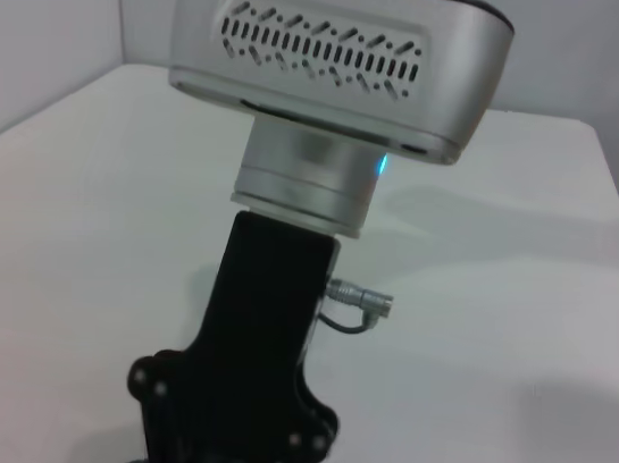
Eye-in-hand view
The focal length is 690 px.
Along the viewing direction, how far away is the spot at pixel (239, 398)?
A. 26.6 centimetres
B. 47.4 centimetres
A
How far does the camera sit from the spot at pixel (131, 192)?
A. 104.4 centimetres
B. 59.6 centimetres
B
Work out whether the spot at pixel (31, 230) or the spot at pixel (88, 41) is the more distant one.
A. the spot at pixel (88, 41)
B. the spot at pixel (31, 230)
A
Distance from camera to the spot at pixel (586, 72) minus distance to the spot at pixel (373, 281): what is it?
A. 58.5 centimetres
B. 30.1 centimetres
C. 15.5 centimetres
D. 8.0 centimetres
B
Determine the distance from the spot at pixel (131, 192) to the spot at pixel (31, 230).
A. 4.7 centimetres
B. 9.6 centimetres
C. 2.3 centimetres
B
